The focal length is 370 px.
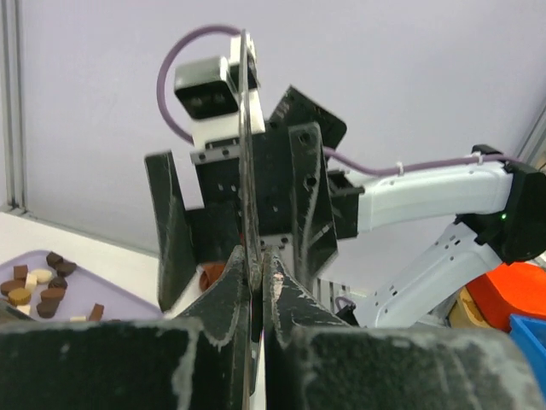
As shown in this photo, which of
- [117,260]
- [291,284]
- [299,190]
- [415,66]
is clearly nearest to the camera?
[291,284]

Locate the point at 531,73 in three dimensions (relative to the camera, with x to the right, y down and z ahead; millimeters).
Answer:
(456, -231, 657)

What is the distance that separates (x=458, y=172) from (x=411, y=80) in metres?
0.34

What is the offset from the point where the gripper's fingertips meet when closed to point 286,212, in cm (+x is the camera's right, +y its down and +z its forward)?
(1.6, -1.3, 14.5)

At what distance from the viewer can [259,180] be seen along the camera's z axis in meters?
0.29

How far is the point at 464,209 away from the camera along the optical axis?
1.395 feet

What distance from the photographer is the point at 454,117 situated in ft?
2.29

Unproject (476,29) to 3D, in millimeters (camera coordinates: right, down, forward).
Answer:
(350, -302, 640)

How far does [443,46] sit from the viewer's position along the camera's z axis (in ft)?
2.15

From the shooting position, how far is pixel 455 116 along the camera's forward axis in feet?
2.29

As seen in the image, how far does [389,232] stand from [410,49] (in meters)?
0.37

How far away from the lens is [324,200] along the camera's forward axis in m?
0.28

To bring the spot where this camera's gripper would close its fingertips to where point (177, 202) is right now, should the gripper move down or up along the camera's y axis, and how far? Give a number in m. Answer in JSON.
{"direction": "up", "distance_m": 0.021}

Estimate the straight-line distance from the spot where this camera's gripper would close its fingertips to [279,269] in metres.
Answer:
0.04

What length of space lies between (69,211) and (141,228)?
180mm

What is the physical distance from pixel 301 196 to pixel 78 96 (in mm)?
699

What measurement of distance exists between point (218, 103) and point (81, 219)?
0.73m

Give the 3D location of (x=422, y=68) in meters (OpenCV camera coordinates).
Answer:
(0.270, -0.246, 0.672)

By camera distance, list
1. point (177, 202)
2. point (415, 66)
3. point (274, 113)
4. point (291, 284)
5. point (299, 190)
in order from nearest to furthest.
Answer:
point (291, 284) → point (299, 190) → point (177, 202) → point (274, 113) → point (415, 66)

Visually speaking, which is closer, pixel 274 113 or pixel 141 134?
pixel 274 113

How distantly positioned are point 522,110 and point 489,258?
0.38 m

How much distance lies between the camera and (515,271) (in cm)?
86.0

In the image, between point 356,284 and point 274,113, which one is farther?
point 356,284

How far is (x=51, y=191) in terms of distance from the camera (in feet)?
2.79

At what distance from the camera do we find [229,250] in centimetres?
30.6

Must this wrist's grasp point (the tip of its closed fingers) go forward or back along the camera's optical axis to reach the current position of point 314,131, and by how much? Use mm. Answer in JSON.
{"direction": "forward", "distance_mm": 112}
